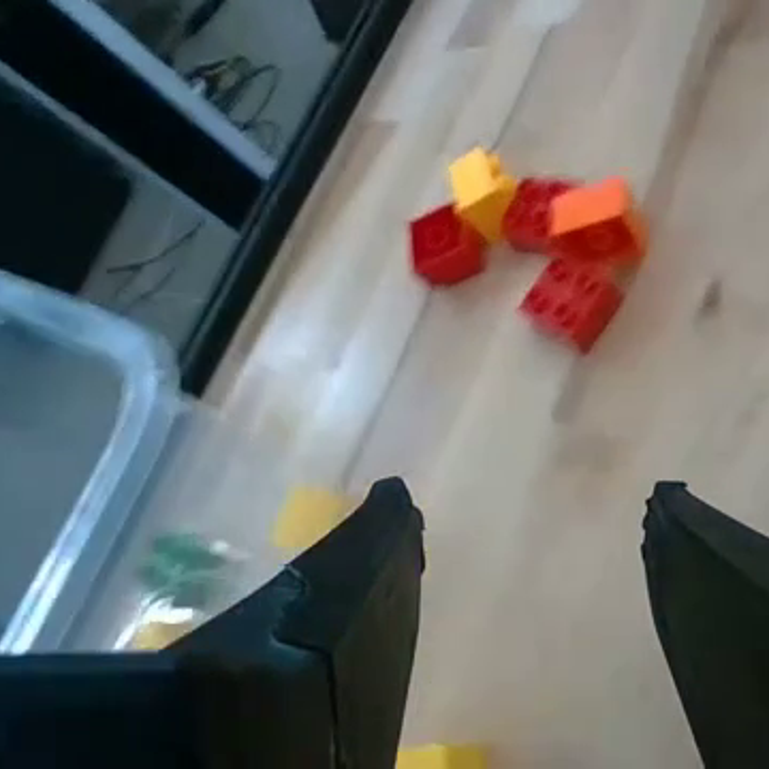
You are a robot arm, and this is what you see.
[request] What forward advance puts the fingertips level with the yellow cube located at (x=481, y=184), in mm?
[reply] 244
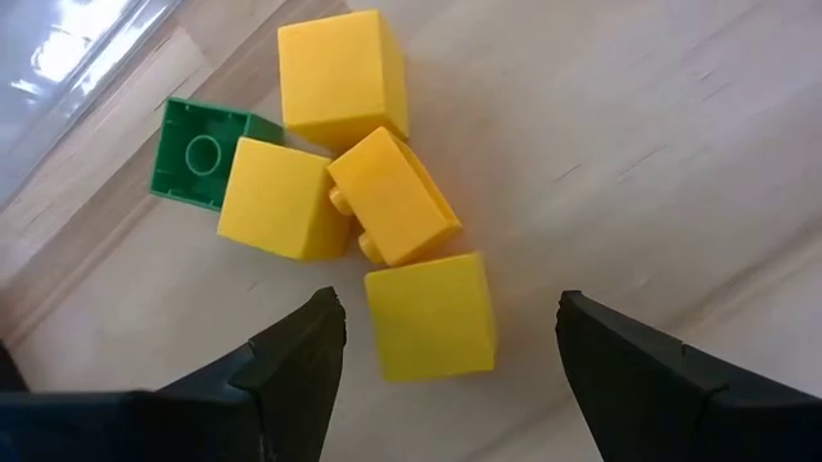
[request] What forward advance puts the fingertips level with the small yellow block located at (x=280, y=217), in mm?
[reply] 14
